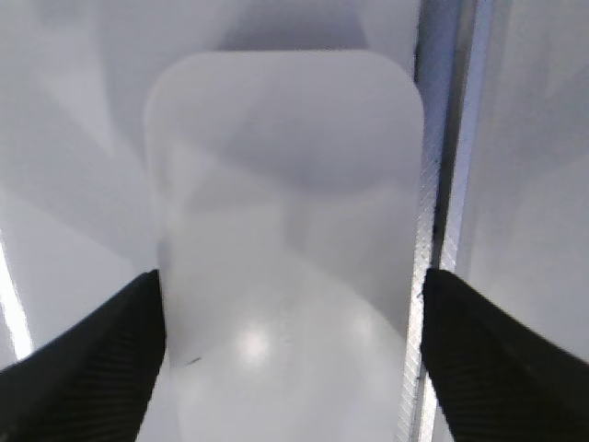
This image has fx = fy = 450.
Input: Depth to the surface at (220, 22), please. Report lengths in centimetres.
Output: Approx. 12.3 centimeters.
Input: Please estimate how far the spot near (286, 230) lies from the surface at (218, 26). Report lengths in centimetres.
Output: Approx. 5.9 centimeters.
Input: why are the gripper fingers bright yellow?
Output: They aren't, they're black.
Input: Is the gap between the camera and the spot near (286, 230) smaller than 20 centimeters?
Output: Yes.
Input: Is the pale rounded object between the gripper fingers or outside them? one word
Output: Between
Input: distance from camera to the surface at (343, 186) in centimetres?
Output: Approx. 11.3 centimeters.
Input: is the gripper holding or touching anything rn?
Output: The two dark fingers are on either side of a pale rounded rectangular object and look to be gripping it.
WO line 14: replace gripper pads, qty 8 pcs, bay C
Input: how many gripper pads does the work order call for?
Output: 8 pcs
